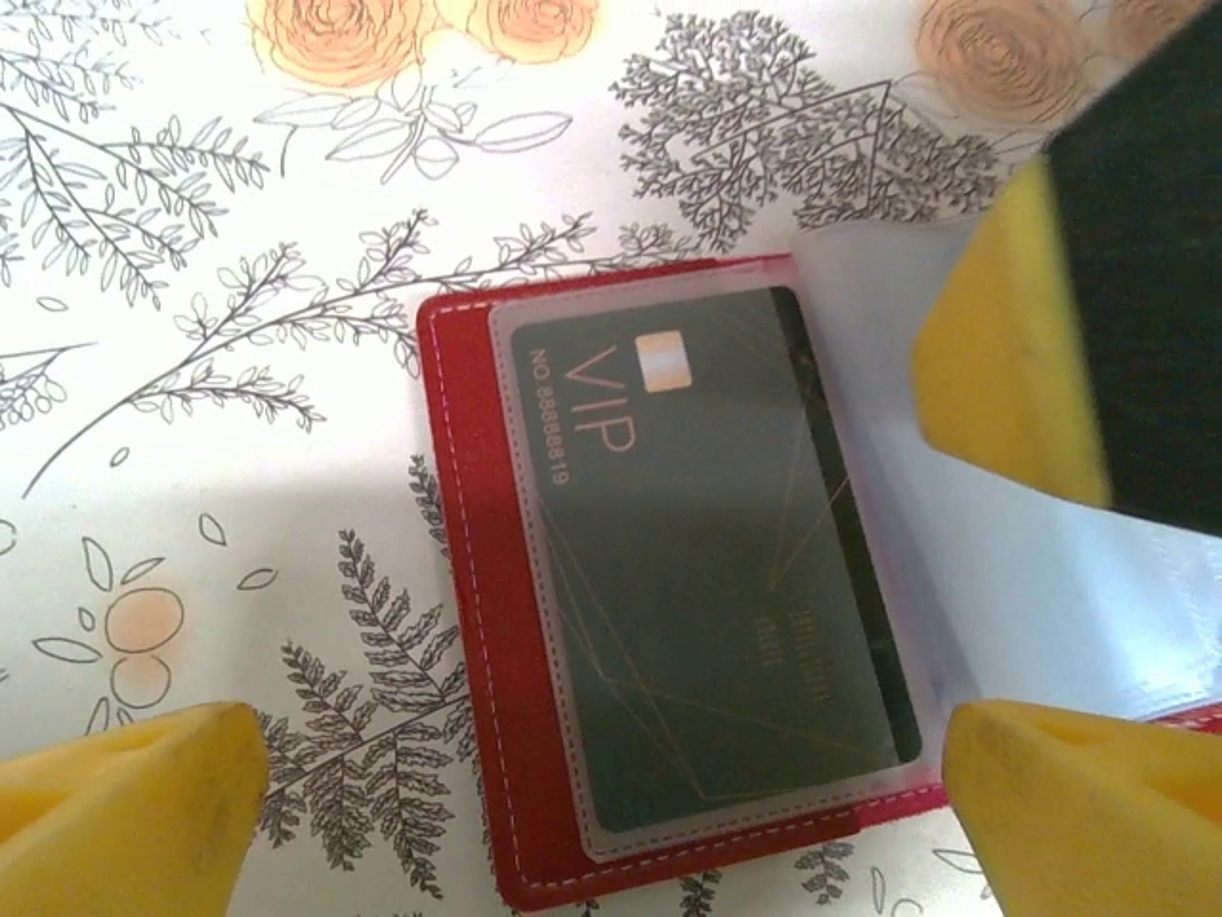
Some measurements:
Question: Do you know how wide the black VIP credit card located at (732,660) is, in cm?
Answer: 5.4 cm

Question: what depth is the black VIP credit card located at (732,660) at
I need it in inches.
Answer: 4.8 in

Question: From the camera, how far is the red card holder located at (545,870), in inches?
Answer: 4.6 in

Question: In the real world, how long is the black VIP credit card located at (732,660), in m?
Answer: 0.085 m

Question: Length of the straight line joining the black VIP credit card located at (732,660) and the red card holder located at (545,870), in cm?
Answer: 4.4 cm

